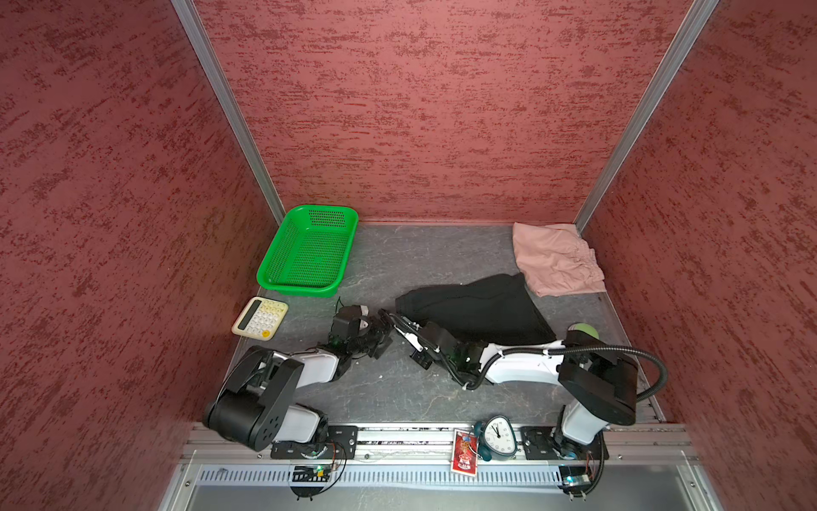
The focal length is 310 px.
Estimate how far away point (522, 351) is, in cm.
55.4
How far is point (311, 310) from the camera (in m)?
0.993
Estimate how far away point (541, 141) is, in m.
0.989
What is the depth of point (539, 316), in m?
0.967
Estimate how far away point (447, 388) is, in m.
0.843
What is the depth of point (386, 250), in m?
1.155
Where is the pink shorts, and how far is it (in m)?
(552, 259), 1.087 m
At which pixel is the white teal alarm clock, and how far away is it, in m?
(496, 438), 0.729 m
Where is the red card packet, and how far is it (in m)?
(464, 445), 0.735 m
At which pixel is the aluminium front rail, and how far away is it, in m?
(434, 467), 0.726 m
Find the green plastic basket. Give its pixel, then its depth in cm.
(309, 252), 113.6 cm
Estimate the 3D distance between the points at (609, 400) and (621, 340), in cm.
65.7
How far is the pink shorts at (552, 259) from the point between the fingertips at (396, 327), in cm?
59.9
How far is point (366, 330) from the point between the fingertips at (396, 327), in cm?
12.3
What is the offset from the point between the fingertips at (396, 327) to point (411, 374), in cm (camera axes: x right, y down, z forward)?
4.5, 12.2, -4.3
